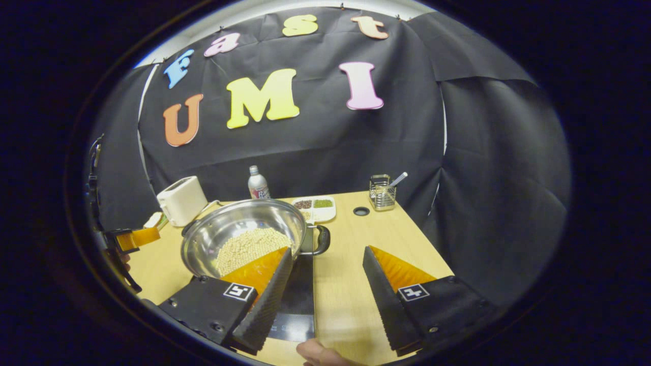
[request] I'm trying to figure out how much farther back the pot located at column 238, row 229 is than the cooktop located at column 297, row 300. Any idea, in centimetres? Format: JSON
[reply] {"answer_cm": 15.6}
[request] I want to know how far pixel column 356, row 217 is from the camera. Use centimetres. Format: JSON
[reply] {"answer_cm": 50.3}
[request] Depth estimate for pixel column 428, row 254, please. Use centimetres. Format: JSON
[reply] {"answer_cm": 30.4}
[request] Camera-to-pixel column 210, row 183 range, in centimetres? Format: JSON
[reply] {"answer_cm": 74.2}
